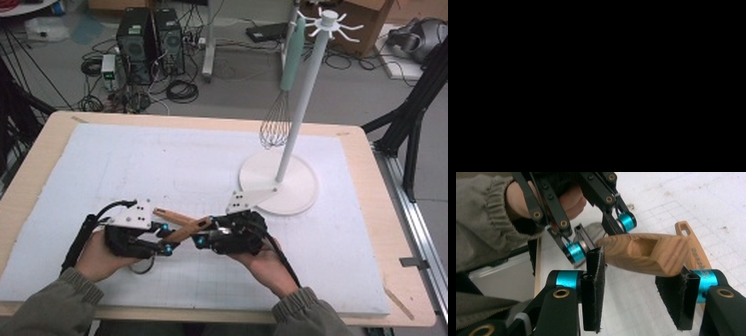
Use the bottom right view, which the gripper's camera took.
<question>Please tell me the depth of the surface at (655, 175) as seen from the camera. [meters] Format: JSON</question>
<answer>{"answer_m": 0.392}</answer>
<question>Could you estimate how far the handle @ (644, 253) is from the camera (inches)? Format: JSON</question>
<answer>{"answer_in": 3.2}</answer>
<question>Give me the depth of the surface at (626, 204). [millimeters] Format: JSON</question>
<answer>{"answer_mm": 342}</answer>
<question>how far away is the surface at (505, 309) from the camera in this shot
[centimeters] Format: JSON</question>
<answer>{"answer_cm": 39.4}</answer>
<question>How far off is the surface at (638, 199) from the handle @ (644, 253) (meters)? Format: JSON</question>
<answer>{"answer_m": 0.289}</answer>
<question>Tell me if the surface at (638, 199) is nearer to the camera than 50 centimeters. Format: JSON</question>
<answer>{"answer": true}</answer>
